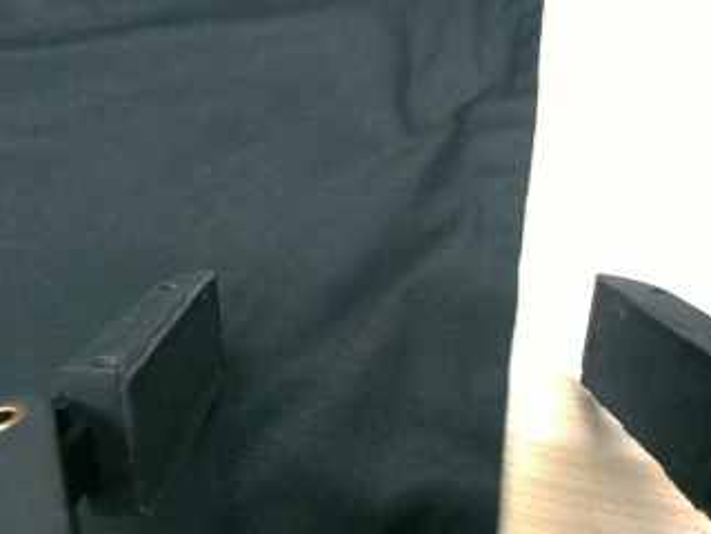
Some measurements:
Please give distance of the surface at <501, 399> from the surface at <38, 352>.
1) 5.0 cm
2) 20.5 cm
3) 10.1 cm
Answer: 3
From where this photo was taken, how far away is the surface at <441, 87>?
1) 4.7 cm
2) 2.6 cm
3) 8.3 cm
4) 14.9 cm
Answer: 4
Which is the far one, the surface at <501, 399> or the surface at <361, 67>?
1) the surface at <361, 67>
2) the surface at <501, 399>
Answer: 1
